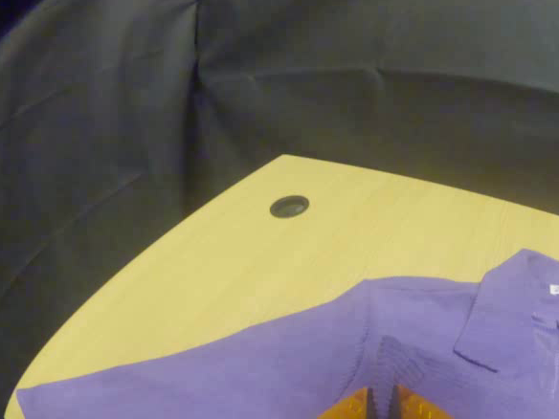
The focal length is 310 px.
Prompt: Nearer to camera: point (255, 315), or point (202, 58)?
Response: Point (255, 315), I think.

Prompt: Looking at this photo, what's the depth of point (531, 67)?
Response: The camera is 0.228 m from point (531, 67).

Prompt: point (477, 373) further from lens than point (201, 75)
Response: No.

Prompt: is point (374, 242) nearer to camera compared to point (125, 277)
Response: Yes.

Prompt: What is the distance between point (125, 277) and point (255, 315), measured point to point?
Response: That's roughly 0.202 m.

